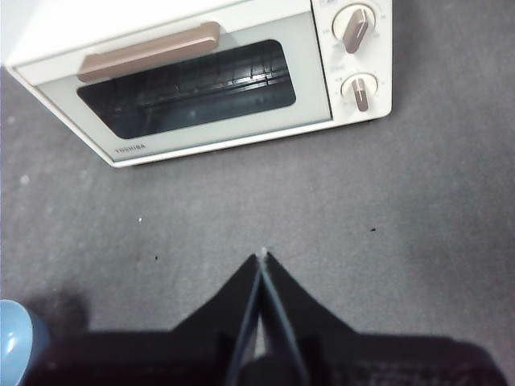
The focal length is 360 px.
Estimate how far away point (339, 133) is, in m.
0.450
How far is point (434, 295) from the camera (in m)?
0.329
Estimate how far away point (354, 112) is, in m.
0.403
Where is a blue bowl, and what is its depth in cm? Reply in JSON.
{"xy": [24, 333], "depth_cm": 40.6}
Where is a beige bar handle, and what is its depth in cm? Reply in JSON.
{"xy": [158, 51], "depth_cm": 30.4}
